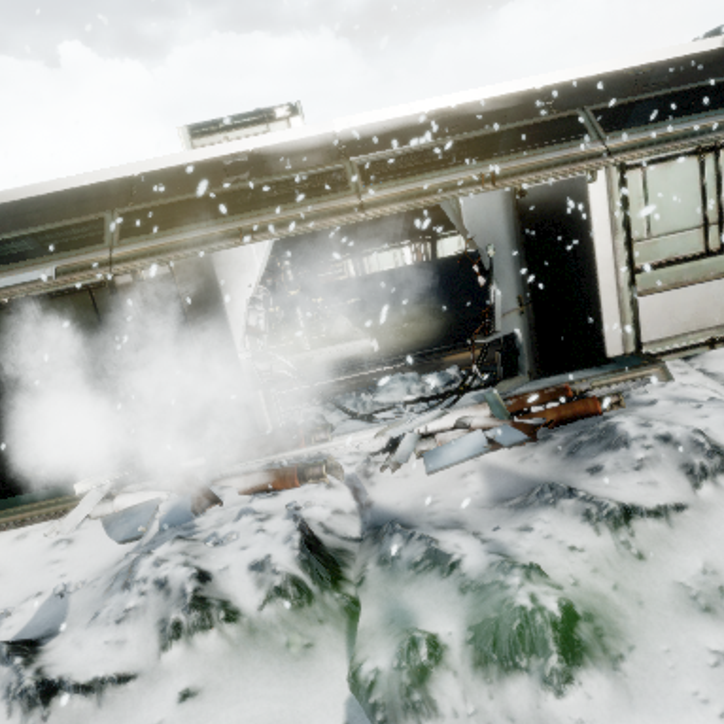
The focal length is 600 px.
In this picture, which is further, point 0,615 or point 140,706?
point 0,615

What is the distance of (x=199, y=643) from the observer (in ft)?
15.8

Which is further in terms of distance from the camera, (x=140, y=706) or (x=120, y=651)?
(x=120, y=651)

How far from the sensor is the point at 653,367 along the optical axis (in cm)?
829

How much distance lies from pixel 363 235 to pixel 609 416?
36.0ft

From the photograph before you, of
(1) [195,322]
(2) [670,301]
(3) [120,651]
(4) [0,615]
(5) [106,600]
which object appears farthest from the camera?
(2) [670,301]

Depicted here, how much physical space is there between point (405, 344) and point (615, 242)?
6955 millimetres

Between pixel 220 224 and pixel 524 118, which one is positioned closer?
pixel 220 224

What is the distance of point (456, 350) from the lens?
13.6m

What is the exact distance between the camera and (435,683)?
14.2ft

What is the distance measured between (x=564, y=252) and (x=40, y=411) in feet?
25.3

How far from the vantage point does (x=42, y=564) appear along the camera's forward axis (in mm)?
6962

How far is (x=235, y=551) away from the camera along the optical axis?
5572mm

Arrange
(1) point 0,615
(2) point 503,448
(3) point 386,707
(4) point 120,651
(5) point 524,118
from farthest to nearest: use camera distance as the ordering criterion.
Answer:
(5) point 524,118, (2) point 503,448, (1) point 0,615, (4) point 120,651, (3) point 386,707

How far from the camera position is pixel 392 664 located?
4466 millimetres

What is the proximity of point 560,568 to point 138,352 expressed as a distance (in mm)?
6421

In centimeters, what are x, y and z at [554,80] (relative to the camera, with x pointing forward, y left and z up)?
(1110, -345, 500)

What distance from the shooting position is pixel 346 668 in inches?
186

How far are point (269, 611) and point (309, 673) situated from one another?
628 millimetres

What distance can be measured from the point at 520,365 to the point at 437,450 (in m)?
2.24

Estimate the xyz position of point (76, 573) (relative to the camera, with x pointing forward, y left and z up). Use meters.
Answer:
(6.61, 3.15, -2.35)

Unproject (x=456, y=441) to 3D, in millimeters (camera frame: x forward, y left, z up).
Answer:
(7292, -1150, -982)

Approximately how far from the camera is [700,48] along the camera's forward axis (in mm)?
11151
